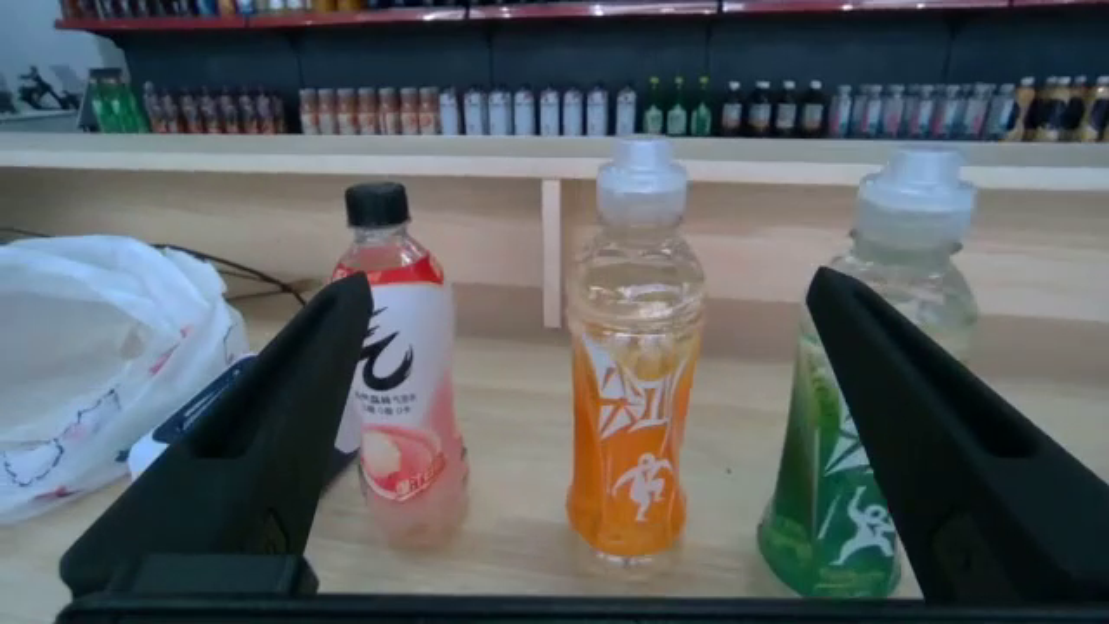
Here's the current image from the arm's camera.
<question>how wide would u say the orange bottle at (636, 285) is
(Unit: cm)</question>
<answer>5.6 centimeters</answer>
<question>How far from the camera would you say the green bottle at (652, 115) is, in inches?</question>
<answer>76.6 inches</answer>
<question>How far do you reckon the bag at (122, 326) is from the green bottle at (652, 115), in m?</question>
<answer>1.722 meters</answer>
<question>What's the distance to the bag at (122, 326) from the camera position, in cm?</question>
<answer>58.6 centimeters</answer>
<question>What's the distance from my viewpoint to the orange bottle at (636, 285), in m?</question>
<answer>0.248 meters</answer>
